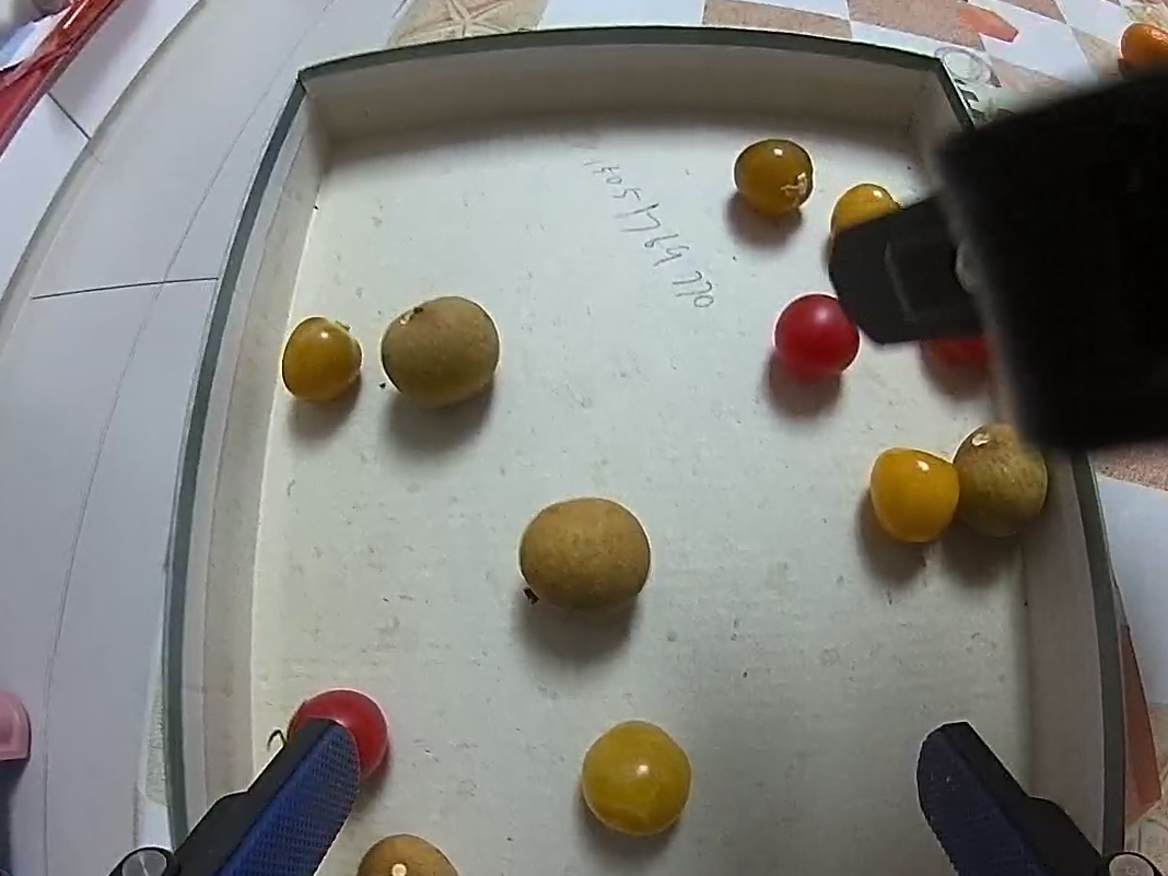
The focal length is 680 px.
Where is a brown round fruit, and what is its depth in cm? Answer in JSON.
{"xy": [585, 555], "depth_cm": 13.2}
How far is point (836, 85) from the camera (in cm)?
17.9
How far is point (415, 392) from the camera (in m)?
0.149
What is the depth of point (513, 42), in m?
0.163
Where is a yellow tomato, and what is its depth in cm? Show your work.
Pixel: (637, 779)
Opposite edges: (582, 768), (690, 790)
Size in the image = √((690 − 582)² + (790 − 768)²) = 110 px
Actual size ≈ 2.2 cm
Distance from the camera = focal length × actual size ÷ size in the image = 680 × 2.2 ÷ 110 = 13.6 cm
